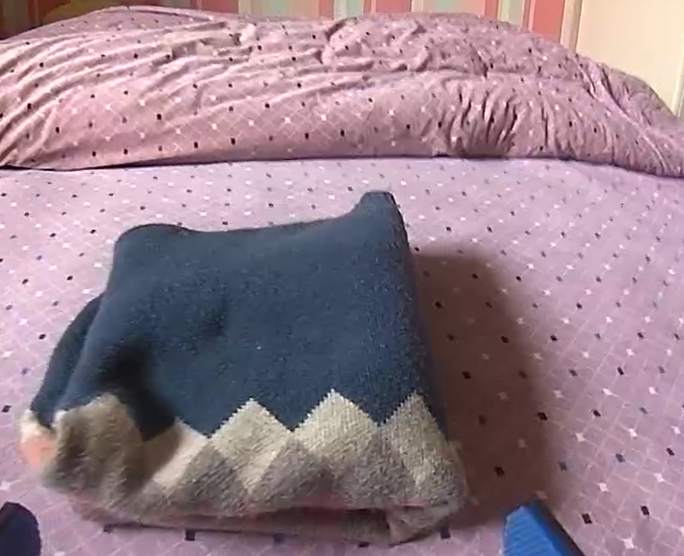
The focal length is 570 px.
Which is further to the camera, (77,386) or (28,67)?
(28,67)

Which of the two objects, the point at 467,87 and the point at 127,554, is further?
the point at 467,87

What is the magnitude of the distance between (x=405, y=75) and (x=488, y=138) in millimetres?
171

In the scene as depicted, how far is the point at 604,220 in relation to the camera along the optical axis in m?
0.74

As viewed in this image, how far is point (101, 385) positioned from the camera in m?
0.29

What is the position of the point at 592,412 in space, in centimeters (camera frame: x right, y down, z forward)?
(20.9, 10.4, 42.6)

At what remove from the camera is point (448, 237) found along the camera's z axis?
650 mm

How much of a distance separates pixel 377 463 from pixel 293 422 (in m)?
0.05

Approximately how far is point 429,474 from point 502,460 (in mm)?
126

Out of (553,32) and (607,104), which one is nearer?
(607,104)

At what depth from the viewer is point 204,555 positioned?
29.1 cm

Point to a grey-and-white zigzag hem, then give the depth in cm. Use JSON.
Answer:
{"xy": [266, 460], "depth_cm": 27.1}

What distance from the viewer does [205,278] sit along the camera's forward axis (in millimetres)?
398

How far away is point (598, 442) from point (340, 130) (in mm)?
577

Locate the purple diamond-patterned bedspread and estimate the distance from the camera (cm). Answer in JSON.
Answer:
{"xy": [683, 397], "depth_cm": 44.5}

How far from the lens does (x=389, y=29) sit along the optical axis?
100.8 centimetres

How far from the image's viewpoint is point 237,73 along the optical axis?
0.83m

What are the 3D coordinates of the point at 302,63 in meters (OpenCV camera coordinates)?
(-0.056, -0.352, 0.882)

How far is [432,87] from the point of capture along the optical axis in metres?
0.87
